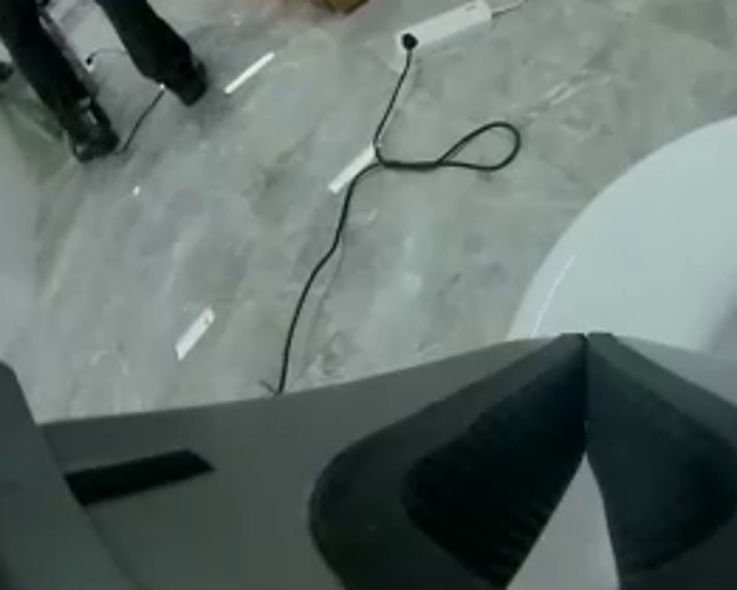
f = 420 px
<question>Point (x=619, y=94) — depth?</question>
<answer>0.583 meters.</answer>
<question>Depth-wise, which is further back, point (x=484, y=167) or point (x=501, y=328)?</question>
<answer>Point (x=484, y=167).</answer>
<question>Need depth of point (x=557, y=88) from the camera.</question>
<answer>0.652 meters.</answer>
